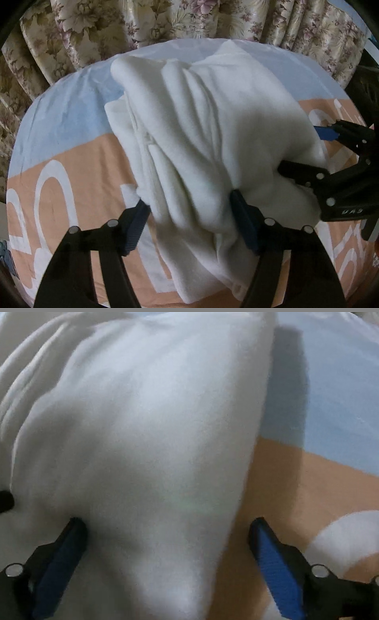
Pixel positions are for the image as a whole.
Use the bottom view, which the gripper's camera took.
Prompt: how far apart the garment near [125, 422] and the point at [193, 481]
1) 4.2 cm
2) 1.8 cm
3) 2.8 cm
Response: 1

Prompt: farther from camera: the point at [38, 567] or the garment near [125, 422]?
1) the point at [38, 567]
2) the garment near [125, 422]
Response: 2

Prompt: The point at [193, 481] is how far from the camera?
1) 9.8 cm
2) 6.3 cm
3) 4.0 cm
4) 2.6 cm
Response: 1

Prompt: Which one is less deep in the scene, the point at [136, 385] or the point at [286, 466]?
1) the point at [136, 385]
2) the point at [286, 466]
Response: 1

Prompt: Depth of the point at [175, 523] from the viewer?
1) 4.8 cm
2) 9.5 cm
Response: 2

Prompt: The point at [67, 500] vs the point at [28, 579], which is nearer the lens?
1) the point at [28, 579]
2) the point at [67, 500]
Response: 1

